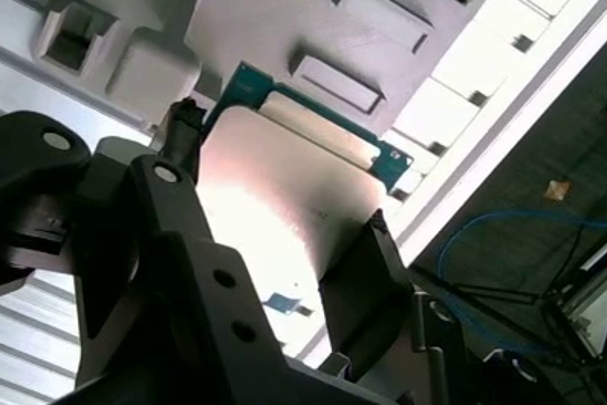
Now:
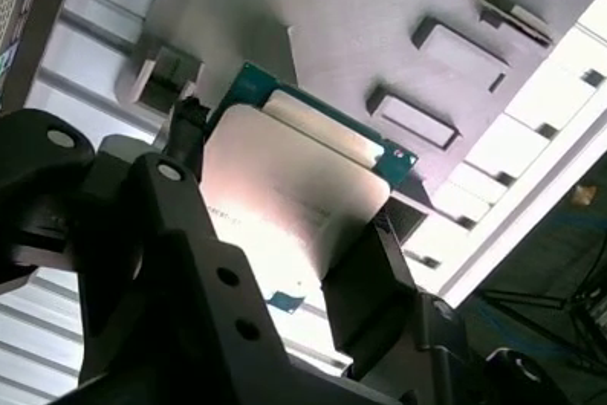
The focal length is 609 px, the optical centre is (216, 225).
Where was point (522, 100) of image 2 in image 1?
[449, 64]
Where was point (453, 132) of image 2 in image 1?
[377, 96]
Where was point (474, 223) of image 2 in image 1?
[407, 195]
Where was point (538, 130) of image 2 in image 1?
[470, 98]
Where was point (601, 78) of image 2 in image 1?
[529, 43]
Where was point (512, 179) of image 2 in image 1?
[444, 149]
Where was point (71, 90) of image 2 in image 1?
out of view
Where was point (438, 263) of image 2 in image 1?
hidden
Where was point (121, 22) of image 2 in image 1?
out of view
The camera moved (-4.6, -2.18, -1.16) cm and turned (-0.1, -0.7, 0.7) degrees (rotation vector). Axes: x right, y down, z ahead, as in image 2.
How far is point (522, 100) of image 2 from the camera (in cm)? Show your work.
In image 1: (449, 64)
Lens distortion: small
Corrected for the turn = (449, 64) rotated by (0.1, 0.7, -0.7) degrees = (456, 59)
Parallax in x = 456 - 522 = -66 px
Pixels from centre = 456 - 216 = 240 px
Depth = (focal length * move right - pixels from centre * move ahead) / parallax = (609 * (-4.6) - 240 * (-1.16)) / (-66) = (-2801.4 - (-278.4)) / (-66) = -2523 / (-66) = 38.2 cm
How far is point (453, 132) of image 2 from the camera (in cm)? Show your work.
In image 1: (377, 96)
Lens distortion: small
Corrected for the turn = (377, 96) rotated by (0.1, 0.7, -0.7) degrees = (383, 92)
Parallax in x = 383 - 453 = -70 px
Pixels from centre = 383 - 216 = 167 px
Depth = (focal length * move right - pixels from centre * move ahead) / parallax = (609 * (-4.6) - 167 * (-1.16)) / (-70) = (-2801.4 - (-193.72)) / (-70) = -2607.68 / (-70) = 37.3 cm
